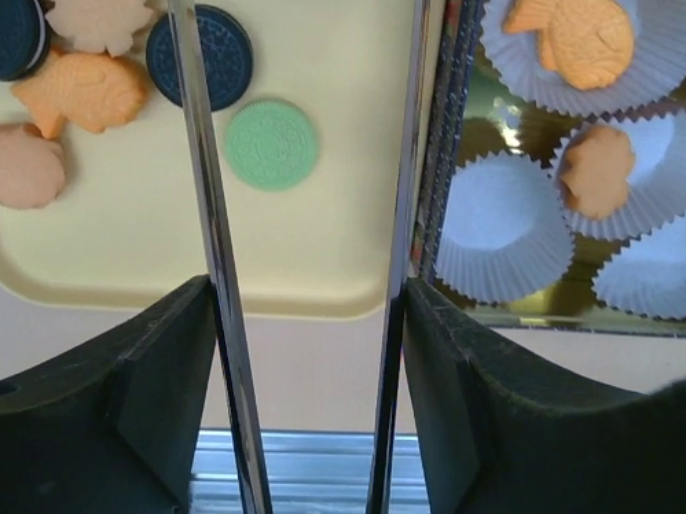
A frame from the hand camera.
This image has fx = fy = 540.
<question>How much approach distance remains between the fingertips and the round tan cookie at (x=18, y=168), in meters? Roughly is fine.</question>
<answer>Approx. 0.10 m.</answer>
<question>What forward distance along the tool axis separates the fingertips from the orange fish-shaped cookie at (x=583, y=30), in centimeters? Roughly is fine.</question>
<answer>Approx. 12 cm.</answer>
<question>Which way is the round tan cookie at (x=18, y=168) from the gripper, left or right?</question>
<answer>The answer is left.</answer>
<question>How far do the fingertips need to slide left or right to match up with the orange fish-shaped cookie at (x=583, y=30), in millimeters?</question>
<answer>Looks like 110 mm to the right.</answer>
